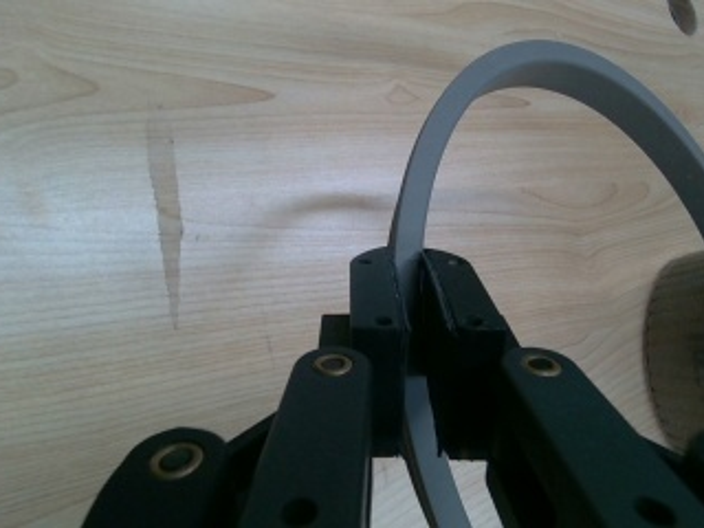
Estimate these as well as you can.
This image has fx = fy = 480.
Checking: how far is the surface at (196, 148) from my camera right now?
Roughly 20.1 centimetres

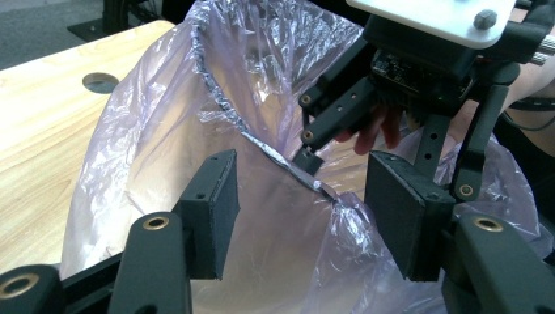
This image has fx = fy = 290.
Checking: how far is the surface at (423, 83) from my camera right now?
Roughly 13.7 centimetres

